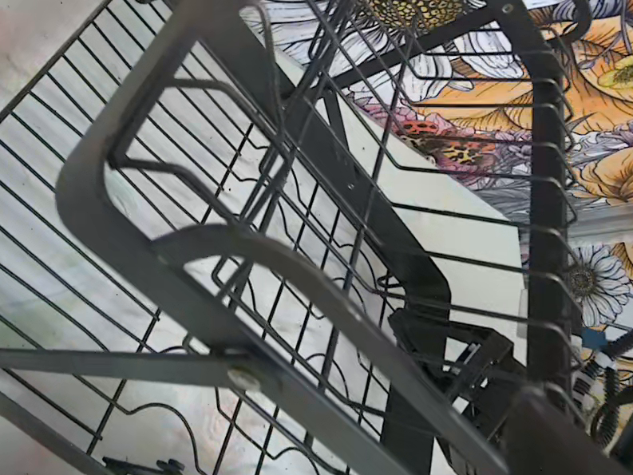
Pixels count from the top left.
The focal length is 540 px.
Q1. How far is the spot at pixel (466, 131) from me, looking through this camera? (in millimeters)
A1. 699 millimeters

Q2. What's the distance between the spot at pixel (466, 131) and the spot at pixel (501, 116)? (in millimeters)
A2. 49 millimeters

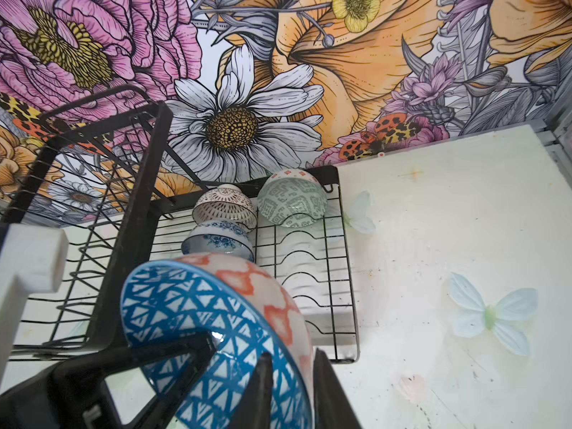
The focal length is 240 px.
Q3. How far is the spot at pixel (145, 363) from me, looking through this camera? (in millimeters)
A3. 135 millimeters

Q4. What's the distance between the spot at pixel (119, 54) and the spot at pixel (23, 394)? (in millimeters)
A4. 382 millimeters

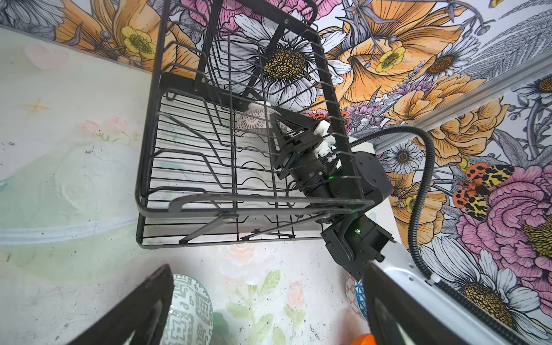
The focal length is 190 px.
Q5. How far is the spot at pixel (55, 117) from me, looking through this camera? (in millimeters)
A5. 303 millimeters

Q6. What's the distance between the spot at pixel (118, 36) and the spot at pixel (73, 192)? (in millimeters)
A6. 275 millimeters

